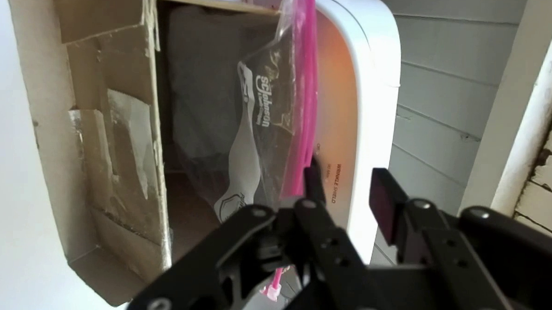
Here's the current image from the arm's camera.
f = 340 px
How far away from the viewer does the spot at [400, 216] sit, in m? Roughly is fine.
About 0.13 m.
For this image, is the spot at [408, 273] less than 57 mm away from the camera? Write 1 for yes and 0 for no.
0
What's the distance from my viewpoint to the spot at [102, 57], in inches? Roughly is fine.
The depth is 9 in.
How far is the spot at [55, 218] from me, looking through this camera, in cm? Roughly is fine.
Around 29 cm.
